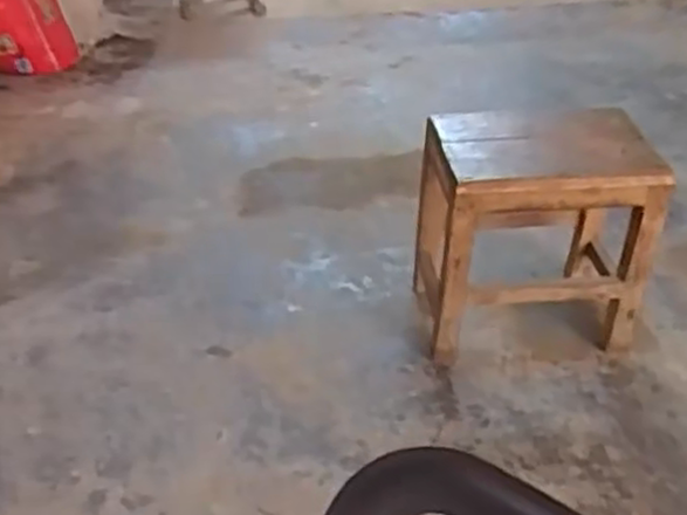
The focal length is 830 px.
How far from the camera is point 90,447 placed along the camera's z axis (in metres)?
1.02

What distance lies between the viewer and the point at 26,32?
1.86m

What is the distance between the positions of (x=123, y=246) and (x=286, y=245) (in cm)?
26.2

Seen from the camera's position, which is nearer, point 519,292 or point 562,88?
point 519,292

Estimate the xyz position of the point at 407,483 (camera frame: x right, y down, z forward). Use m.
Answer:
(0.015, 0.053, 0.195)

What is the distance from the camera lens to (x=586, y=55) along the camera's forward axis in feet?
6.63

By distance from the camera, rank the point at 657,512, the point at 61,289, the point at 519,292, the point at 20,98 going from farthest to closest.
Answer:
1. the point at 20,98
2. the point at 61,289
3. the point at 519,292
4. the point at 657,512

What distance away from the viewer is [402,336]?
3.906 ft

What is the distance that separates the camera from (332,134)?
5.407 feet

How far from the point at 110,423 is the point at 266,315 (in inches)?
11.64

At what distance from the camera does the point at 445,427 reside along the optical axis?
3.470 feet

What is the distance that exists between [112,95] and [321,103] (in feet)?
1.55

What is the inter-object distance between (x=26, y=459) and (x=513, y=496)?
94.8 cm

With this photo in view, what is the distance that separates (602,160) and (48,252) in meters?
0.86

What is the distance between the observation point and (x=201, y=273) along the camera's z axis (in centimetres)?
130.2

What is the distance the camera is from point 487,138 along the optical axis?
1.07 m

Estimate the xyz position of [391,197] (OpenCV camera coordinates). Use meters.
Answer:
(0.084, -0.106, 1.460)

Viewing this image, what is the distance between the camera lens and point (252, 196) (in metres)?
1.47

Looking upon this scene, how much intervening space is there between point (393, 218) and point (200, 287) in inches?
13.70

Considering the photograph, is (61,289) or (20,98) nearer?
(61,289)

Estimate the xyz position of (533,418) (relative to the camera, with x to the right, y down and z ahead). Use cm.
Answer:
(24.6, 20.9, 108.7)

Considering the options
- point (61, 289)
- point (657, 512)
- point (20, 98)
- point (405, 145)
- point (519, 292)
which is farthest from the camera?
point (20, 98)

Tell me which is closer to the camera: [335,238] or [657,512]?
[657,512]
